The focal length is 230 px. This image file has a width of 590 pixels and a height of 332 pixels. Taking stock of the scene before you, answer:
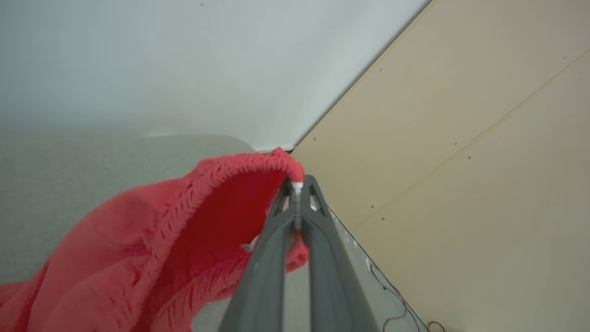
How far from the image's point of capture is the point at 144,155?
355 millimetres

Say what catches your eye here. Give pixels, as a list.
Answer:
- board (461,161)

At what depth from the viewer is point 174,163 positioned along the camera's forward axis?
383mm

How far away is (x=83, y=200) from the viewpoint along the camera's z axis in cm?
24.8

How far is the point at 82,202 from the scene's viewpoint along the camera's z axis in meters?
0.247

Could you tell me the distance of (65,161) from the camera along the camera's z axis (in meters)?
0.266

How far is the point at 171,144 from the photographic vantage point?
411 millimetres
